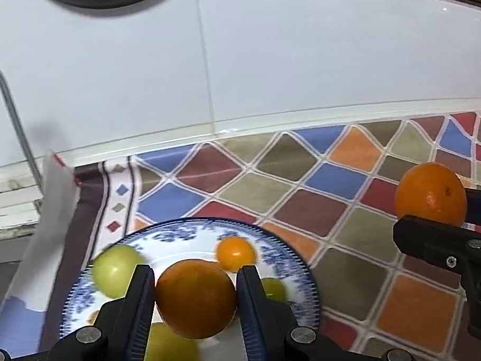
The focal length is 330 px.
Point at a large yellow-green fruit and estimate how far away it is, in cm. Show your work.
Location: (114, 265)
Opposite edges: (101, 291), (129, 245)
Apparent span = sqrt((129 - 101)**2 + (291 - 245)**2) = 54 px
Physical span ~ 4.6 cm
Distance = focal length * physical span / apparent span = 330 * 4.6 / 54 = 28.1 cm
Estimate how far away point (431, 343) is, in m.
0.190
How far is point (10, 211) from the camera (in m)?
0.442
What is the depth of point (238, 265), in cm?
27.8
